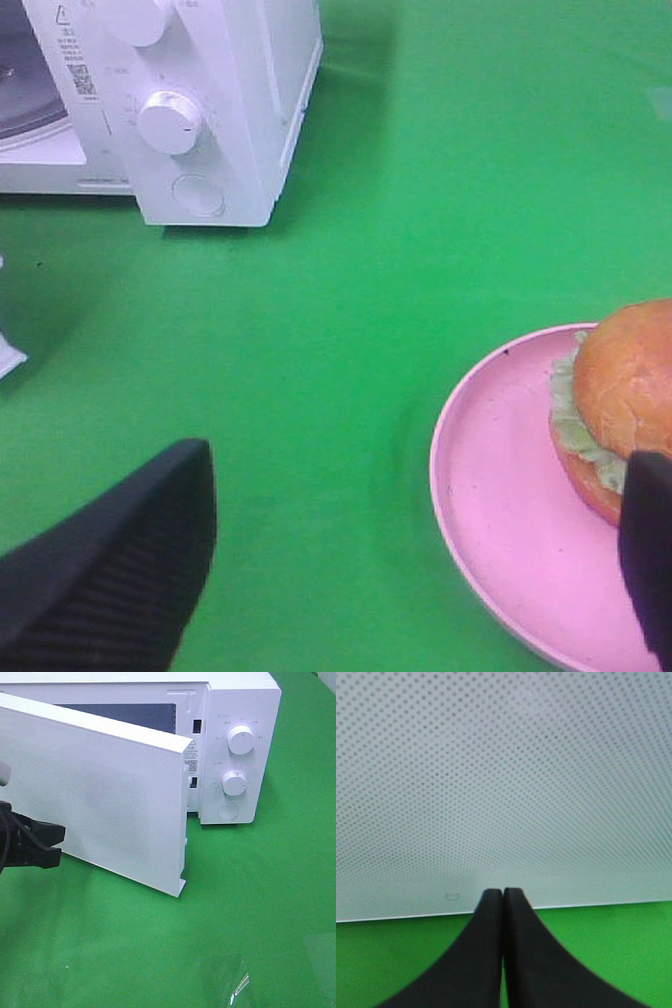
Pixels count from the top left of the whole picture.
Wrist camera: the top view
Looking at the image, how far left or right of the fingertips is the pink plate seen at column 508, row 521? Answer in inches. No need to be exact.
2 in right
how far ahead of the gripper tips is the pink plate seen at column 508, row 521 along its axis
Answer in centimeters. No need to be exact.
approx. 20 cm
